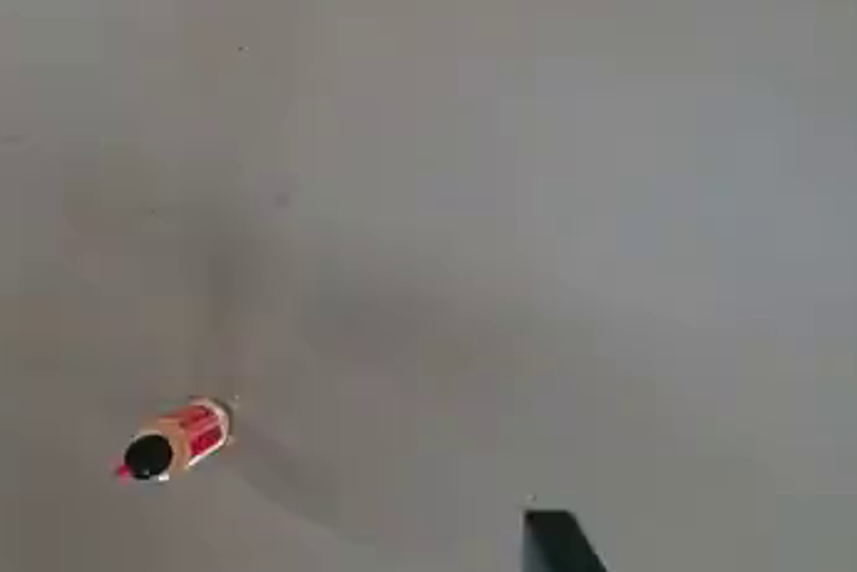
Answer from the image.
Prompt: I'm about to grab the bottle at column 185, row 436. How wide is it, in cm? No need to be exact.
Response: 3 cm

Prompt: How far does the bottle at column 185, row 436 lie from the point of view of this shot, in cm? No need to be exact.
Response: 54 cm

